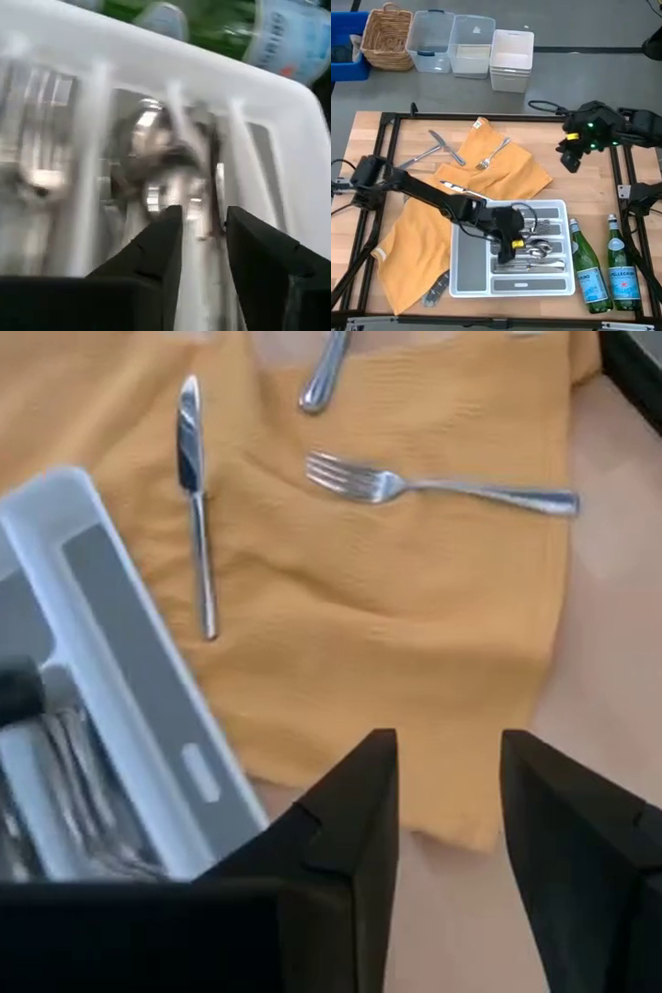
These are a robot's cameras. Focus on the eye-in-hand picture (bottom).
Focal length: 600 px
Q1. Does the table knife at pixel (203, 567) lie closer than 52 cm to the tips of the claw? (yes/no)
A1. yes

